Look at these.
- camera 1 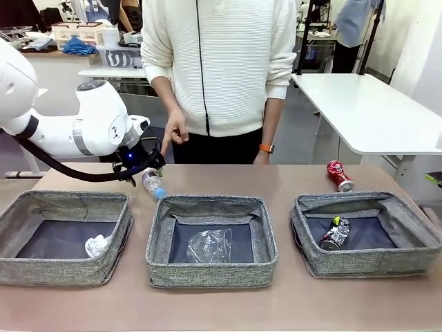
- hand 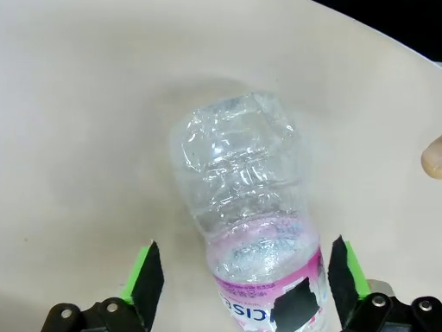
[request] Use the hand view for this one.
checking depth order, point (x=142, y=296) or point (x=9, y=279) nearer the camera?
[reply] Point (x=142, y=296)
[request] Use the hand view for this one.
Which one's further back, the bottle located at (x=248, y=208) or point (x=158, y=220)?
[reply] Point (x=158, y=220)
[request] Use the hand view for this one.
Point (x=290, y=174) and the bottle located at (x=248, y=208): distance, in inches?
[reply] 0.8 inches
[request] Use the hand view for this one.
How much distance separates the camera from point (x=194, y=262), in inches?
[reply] 6.7 inches
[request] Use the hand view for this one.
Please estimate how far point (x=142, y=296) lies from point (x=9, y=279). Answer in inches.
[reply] 4.3 inches
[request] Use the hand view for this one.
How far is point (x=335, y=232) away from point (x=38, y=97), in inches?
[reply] 7.3 inches
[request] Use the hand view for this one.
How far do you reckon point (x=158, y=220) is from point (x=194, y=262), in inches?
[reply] 1.3 inches
